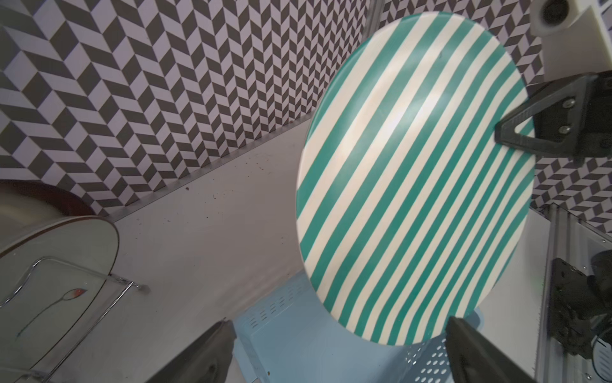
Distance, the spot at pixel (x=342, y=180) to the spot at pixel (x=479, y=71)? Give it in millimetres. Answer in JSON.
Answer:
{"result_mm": 131}
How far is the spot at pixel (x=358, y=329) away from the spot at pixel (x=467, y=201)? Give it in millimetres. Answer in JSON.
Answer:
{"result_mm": 139}
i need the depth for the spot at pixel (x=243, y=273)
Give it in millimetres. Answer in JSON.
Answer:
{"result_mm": 373}
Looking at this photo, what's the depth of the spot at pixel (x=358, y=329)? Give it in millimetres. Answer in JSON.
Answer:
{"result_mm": 177}
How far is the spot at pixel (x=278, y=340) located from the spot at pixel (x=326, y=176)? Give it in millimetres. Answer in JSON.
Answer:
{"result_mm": 289}
